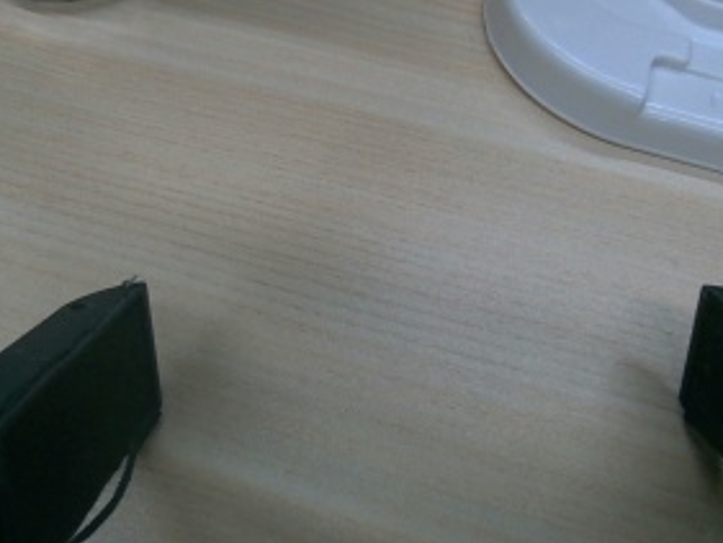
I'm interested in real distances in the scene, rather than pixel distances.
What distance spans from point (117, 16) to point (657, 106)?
0.430 feet

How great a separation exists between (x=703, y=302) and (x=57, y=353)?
83mm

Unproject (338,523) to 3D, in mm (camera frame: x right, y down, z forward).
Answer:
(-4, 40, 89)

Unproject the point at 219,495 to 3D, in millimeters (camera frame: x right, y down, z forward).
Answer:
(-23, 36, 91)

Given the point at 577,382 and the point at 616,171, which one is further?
the point at 616,171

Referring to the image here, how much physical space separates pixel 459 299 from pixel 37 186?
9.1 centimetres

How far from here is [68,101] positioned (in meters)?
0.130

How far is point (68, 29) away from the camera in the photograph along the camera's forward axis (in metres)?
0.141

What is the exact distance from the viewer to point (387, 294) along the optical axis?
0.107 metres

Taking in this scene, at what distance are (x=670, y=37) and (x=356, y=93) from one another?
0.071 m

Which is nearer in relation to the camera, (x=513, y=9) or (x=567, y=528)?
(x=567, y=528)

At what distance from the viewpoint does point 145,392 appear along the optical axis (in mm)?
81

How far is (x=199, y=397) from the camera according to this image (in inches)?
3.86

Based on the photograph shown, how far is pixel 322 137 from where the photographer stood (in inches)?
4.90

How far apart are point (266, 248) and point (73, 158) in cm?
5.0

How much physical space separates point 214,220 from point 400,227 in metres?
0.038

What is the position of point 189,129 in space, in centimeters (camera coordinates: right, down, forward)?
(-3.9, -3.2, 12.6)

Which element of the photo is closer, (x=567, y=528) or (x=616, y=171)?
(x=567, y=528)

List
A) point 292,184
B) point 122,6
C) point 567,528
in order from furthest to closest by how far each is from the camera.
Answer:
point 122,6
point 292,184
point 567,528

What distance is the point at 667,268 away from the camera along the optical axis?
109 millimetres

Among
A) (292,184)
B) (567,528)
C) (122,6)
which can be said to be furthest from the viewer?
(122,6)

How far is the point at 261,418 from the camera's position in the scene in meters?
0.096

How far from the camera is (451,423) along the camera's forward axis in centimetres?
9.6
